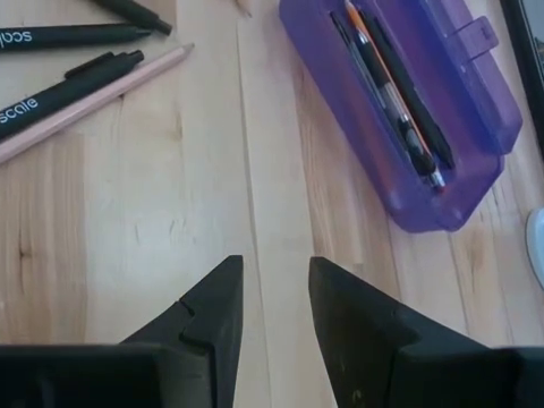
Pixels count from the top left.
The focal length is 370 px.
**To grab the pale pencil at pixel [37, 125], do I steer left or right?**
Left.

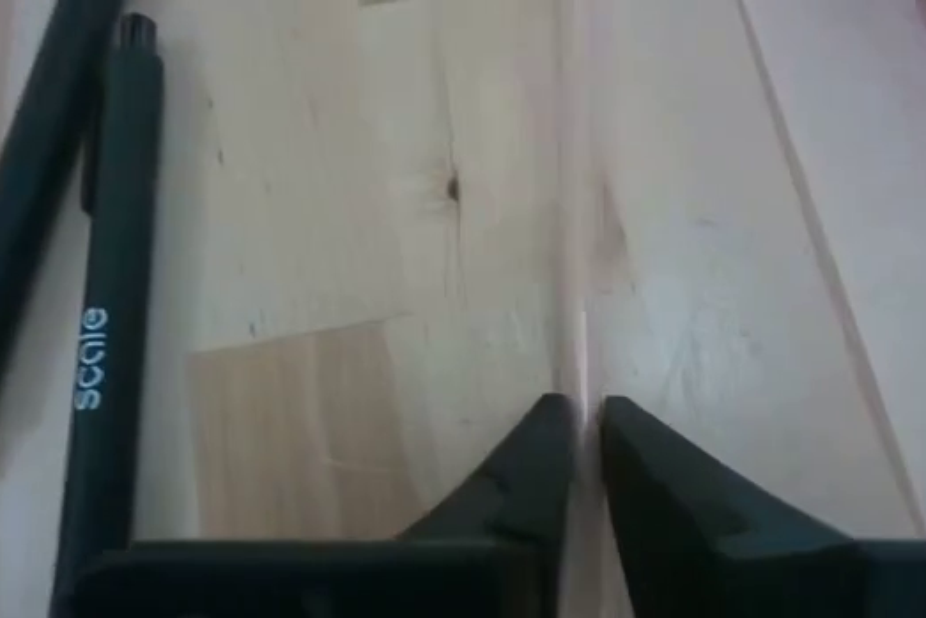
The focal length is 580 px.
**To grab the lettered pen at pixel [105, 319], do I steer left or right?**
Left.

